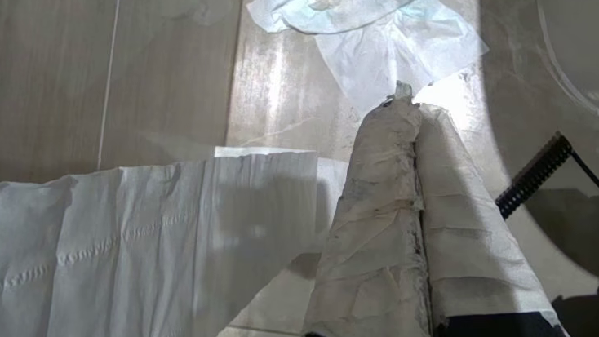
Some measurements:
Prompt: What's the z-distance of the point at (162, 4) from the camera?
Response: Around 16.7 inches.

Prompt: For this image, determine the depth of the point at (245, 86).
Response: Around 25.0 inches.

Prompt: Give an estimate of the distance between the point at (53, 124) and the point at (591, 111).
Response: Straight line: 22.0 inches.

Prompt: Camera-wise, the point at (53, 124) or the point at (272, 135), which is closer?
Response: That's the point at (53, 124).

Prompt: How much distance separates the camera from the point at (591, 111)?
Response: Its depth is about 23.2 inches.

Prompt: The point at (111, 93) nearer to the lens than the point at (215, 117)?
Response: Yes

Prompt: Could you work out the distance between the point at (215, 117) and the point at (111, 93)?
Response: I'd say 8.9 inches.

